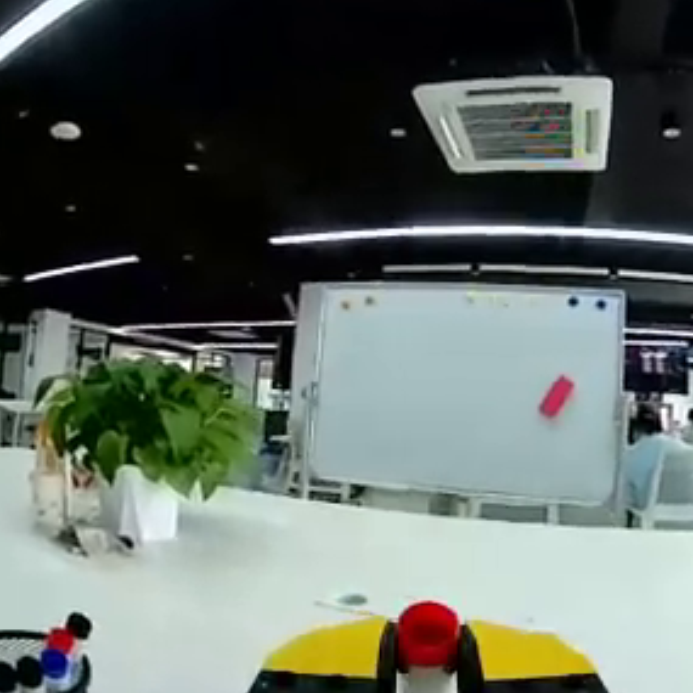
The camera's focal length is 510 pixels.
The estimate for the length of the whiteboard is 88 centimeters.
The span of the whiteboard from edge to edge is 58 centimeters.
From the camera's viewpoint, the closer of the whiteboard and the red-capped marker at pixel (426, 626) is the red-capped marker.
